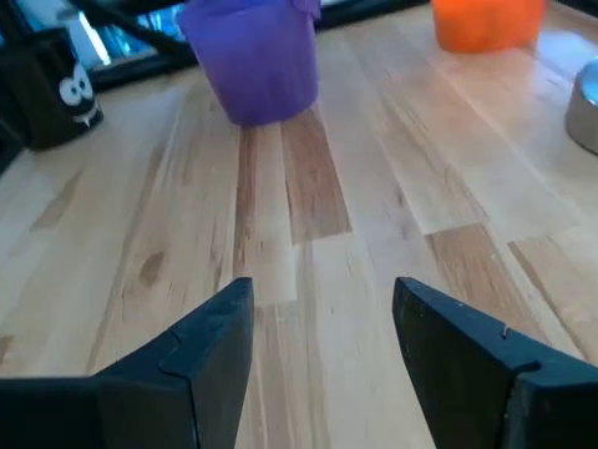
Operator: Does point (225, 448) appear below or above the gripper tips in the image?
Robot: below
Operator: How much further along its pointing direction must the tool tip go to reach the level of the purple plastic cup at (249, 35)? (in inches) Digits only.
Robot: 12.1
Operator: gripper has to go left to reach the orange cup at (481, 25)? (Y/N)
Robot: N
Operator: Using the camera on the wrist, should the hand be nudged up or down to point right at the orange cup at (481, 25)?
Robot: up
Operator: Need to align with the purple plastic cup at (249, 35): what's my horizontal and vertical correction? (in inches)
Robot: 2.0 left and 3.5 up
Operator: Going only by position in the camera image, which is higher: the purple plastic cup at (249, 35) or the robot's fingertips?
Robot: the purple plastic cup at (249, 35)
